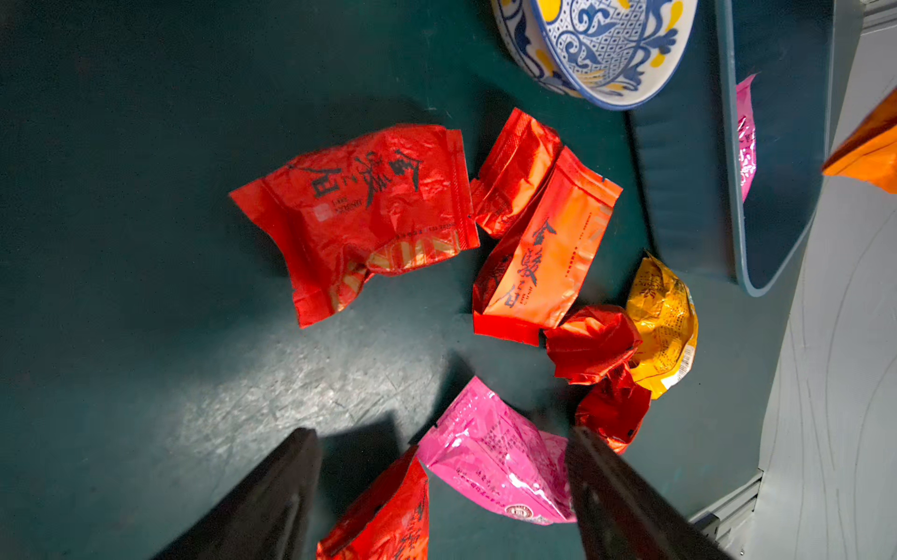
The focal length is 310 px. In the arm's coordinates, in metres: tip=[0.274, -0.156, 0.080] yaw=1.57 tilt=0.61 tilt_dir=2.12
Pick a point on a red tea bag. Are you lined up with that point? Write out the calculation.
Red tea bag: at (366, 208)
Where the gripper would land if lowered straight down: (372, 360)
Gap right in the image ~ -0.008 m
Gap up in the image ~ 0.068 m
Image right, in the arm's axes = (cos(yaw), sin(yaw)) = (cos(1.57), sin(1.57)) = (0.001, 1.000)
Image up, in the arm's axes = (-sin(yaw), cos(yaw)) = (-1.000, 0.001)
Move = gap right * image right + gap up * image up = -0.008 * (0.001, 1.000) + 0.068 * (-1.000, 0.001) = (-0.068, -0.008) m
Goal = tip + move = (0.274, -0.156) + (-0.068, -0.008) = (0.206, -0.164) m
Length of the move = sqrt((-0.068)**2 + (-0.008)**2) = 0.068 m
Lined up (within 0.02 m)? 0.068 >= 0.02, so no
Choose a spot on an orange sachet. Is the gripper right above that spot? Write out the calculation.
Orange sachet: at (528, 284)
Where the gripper would land if lowered straight down: (372, 360)
Gap right in the image ~ 0.076 m
Gap up in the image ~ 0.033 m
Image right, in the arm's axes = (cos(yaw), sin(yaw)) = (cos(1.57), sin(1.57)) = (0.001, 1.000)
Image up, in the arm's axes = (-sin(yaw), cos(yaw)) = (-1.000, 0.001)
Move = gap right * image right + gap up * image up = 0.076 * (0.001, 1.000) + 0.033 * (-1.000, 0.001) = (-0.033, 0.076) m
Goal = tip + move = (0.274, -0.156) + (-0.033, 0.076) = (0.241, -0.080) m
Length of the move = sqrt((-0.033)**2 + 0.076**2) = 0.083 m
Lined up (within 0.02 m)? 0.083 >= 0.02, so no
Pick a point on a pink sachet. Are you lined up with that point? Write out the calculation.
Pink sachet: at (484, 450)
Where the gripper would land if lowered straight down: (372, 360)
Gap right in the image ~ 0.055 m
Gap up in the image ~ -0.054 m
Image right, in the arm's axes = (cos(yaw), sin(yaw)) = (cos(1.57), sin(1.57)) = (0.001, 1.000)
Image up, in the arm's axes = (-sin(yaw), cos(yaw)) = (-1.000, 0.001)
Move = gap right * image right + gap up * image up = 0.055 * (0.001, 1.000) + (-0.054) * (-1.000, 0.001) = (0.054, 0.055) m
Goal = tip + move = (0.274, -0.156) + (0.054, 0.055) = (0.328, -0.101) m
Length of the move = sqrt(0.054**2 + 0.055**2) = 0.077 m
Lined up (within 0.02 m)? 0.077 >= 0.02, so no
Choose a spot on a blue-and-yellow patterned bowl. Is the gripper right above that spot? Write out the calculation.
Blue-and-yellow patterned bowl: at (599, 49)
Where the gripper would land if lowered straight down: (372, 360)
Gap right in the image ~ 0.126 m
Gap up in the image ~ 0.151 m
Image right, in the arm's axes = (cos(yaw), sin(yaw)) = (cos(1.57), sin(1.57)) = (0.001, 1.000)
Image up, in the arm's axes = (-sin(yaw), cos(yaw)) = (-1.000, 0.001)
Move = gap right * image right + gap up * image up = 0.126 * (0.001, 1.000) + 0.151 * (-1.000, 0.001) = (-0.151, 0.126) m
Goal = tip + move = (0.274, -0.156) + (-0.151, 0.126) = (0.123, -0.030) m
Length of the move = sqrt((-0.151)**2 + 0.126**2) = 0.197 m
Lined up (within 0.02 m)? 0.197 >= 0.02, so no
